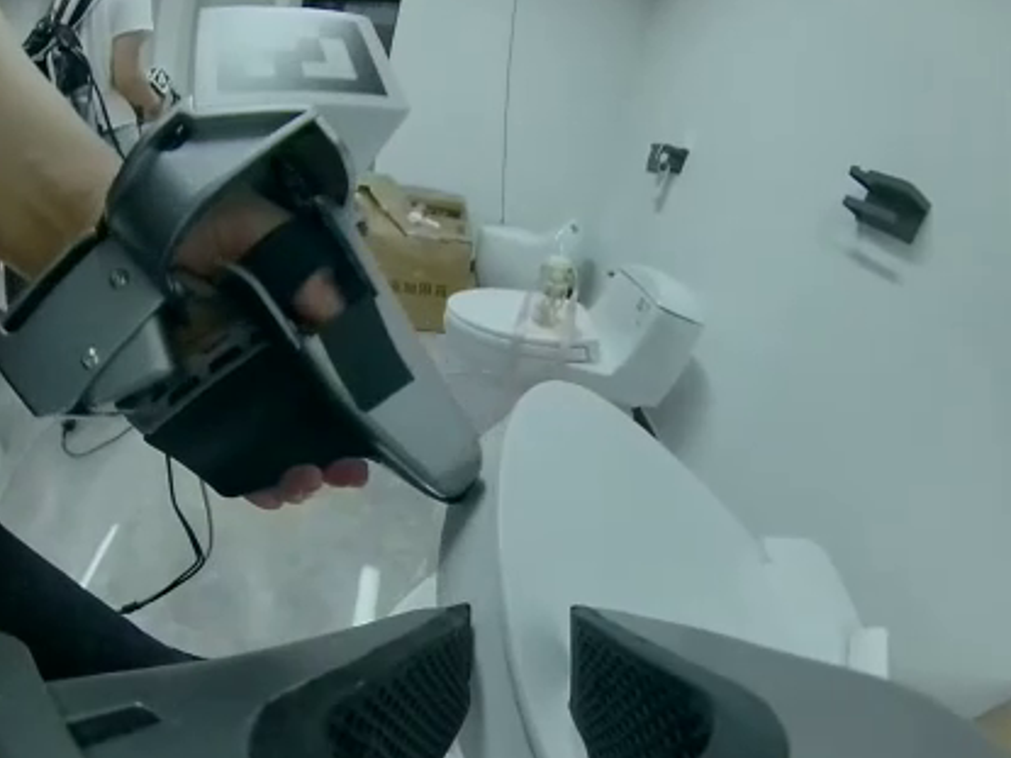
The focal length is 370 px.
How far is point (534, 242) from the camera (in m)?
1.970
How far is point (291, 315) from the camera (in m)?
0.094
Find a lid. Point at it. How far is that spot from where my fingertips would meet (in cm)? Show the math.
Where the fingertips would meet: pixel (501, 605), depth ≈ 10.7 cm
Lid: pixel (500, 313), depth ≈ 101.1 cm
Forward = object depth - fingertip depth = 101.1 - 10.7 = 90.4 cm
Right of the fingertips ≈ -6.0 cm
Down from the fingertips ≈ -39.2 cm
Total distance = sqrt(forward^2 + right^2 + down^2) = sqrt(90.4^2 + (-6.0)^2 + (-39.2)^2) = 98.7 cm
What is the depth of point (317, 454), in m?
0.125
